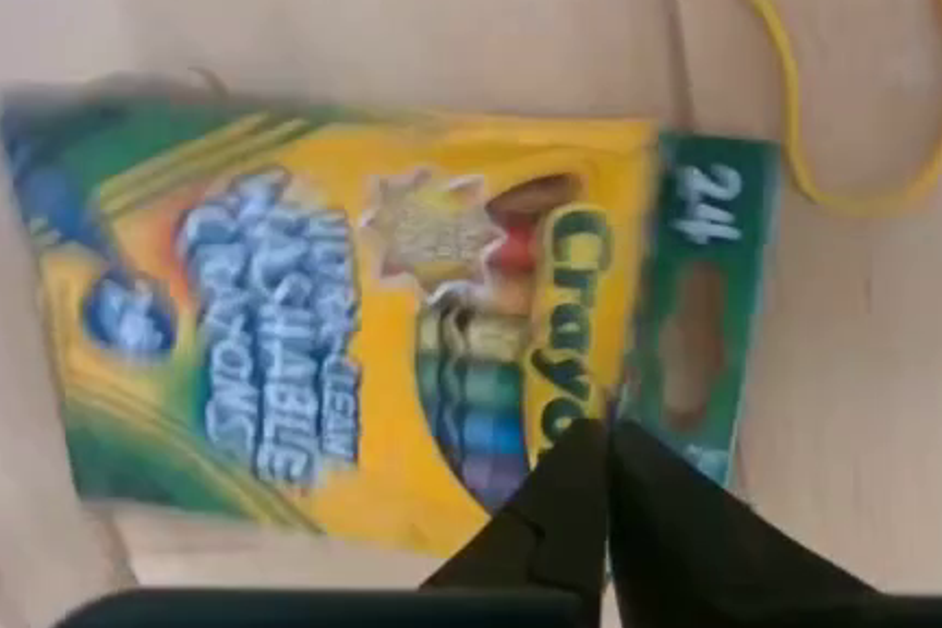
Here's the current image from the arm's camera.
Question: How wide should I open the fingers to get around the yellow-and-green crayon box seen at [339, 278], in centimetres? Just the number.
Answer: 9.7

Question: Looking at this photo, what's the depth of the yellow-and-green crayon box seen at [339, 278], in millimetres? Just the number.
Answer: 112

